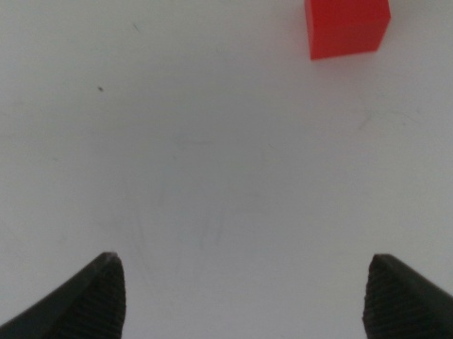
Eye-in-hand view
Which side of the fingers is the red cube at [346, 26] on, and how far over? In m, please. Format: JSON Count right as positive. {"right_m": 0.075}
